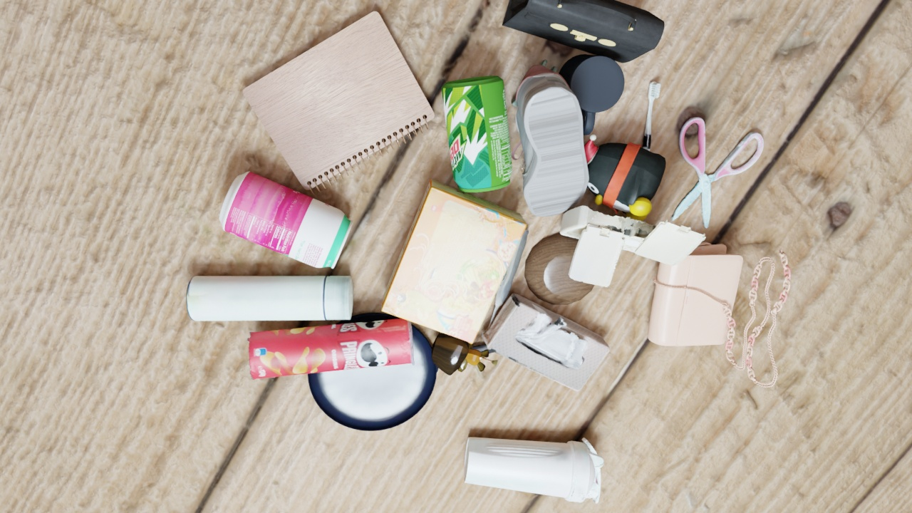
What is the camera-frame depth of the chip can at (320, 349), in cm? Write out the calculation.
Opposite edges: (249, 357), (412, 341)
Physical span across the line of sight ≈ 23.8 cm
Span in pixels = sqrt((412 - 249)^2 + (357 - 341)^2) = 164 px
Focal length ≈ 650 px
Depth = focal length * physical span / span in pixels = 650 * 23.8 / 164 = 94.3 cm
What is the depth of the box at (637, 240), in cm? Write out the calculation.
Opposite edges: (562, 214), (703, 241)
Physical span across the line of sight ≈ 19.3 cm
Span in pixels = sqrt((703 - 562)^2 + (241 - 214)^2) = 144 px
Depth = focal length * physical span / span in pixels = 650 * 19.3 / 144 = 87.1 cm
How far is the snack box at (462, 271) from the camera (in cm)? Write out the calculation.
Opposite edges: (482, 200), (432, 330)
Physical span across the line of sight ≈ 20.1 cm
Span in pixels = sqrt((482 - 432)^2 + (330 - 200)^2) = 139 px
Depth = focal length * physical span / span in pixels = 650 * 20.1 / 139 = 94.0 cm
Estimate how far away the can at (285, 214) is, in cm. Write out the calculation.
Opposite edges: (225, 196), (344, 245)
Physical span across the line of sight ≈ 17.8 cm
Span in pixels = sqrt((344 - 225)^2 + (245 - 196)^2) = 129 px
Depth = focal length * physical span / span in pixels = 650 * 17.8 / 129 = 89.7 cm
